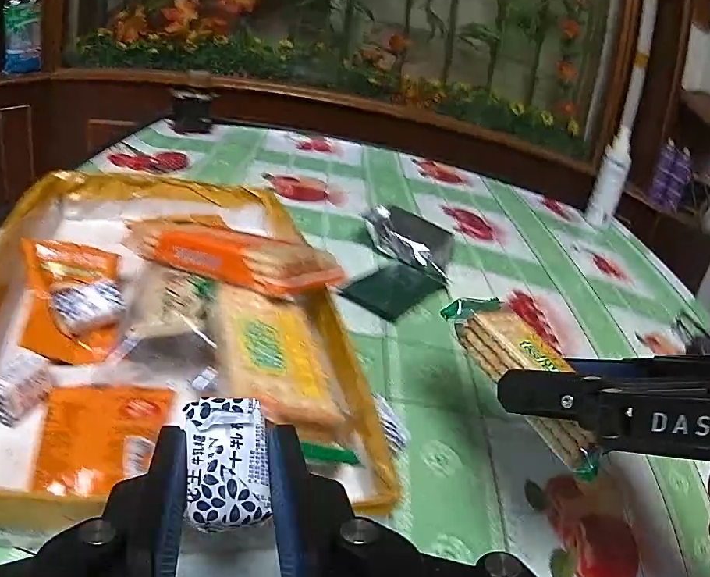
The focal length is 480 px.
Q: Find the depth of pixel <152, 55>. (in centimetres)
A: ~122 cm
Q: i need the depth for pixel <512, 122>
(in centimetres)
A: ~144 cm
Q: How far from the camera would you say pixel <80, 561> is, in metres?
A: ~0.06 m
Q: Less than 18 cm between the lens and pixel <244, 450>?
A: yes
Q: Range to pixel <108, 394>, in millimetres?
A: ~203 mm
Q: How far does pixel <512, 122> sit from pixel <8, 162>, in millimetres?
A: ~1611 mm
